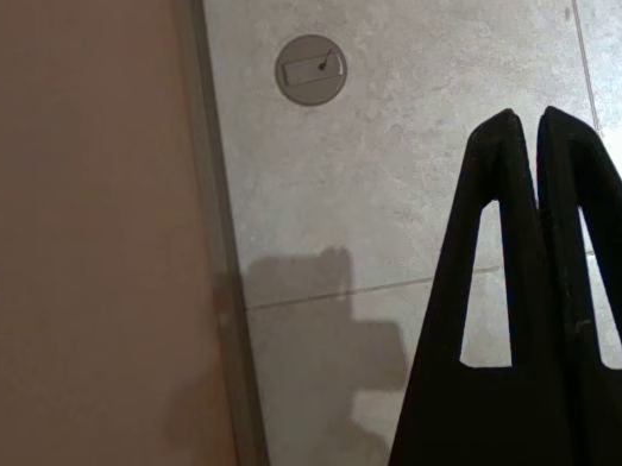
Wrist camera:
Question: Is the small round floor plate at (x=312, y=69) nearer than 40 in to the camera or not? Write 1 for yes and 0 for no.
Answer: 1

Question: How much distance lies between the spot at (x=57, y=389) and the small round floor plate at (x=312, y=69), point to point? (in inches)
Answer: 12.7

Question: Which of the spot at (x=356, y=302) and the spot at (x=57, y=389) is at the greater distance from the camera?
Answer: spot at (x=356, y=302)

Question: Give the depth of the spot at (x=192, y=226) relative to the camera. (in inches)
Answer: 23.6

Question: From where this photo was taken, how far away is the spot at (x=355, y=317)? (in inches)
Answer: 24.8

Question: What's the camera's distance to the spot at (x=346, y=8)? (in inches)
Answer: 24.6

